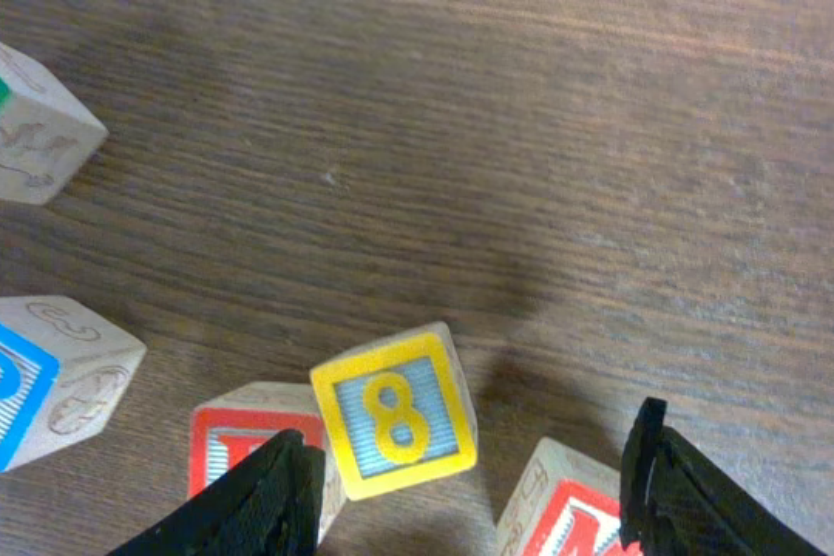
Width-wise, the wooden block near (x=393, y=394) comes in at 31 millimetres.
